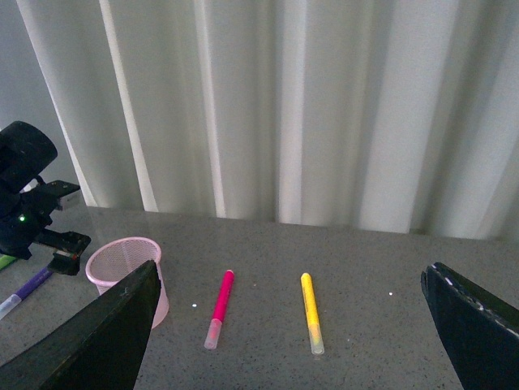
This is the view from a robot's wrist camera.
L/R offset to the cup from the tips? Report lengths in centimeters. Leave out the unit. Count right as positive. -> -20.0
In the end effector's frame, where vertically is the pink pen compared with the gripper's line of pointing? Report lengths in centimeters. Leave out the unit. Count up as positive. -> -29.4
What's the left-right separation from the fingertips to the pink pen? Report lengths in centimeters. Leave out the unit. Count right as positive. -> -6.5
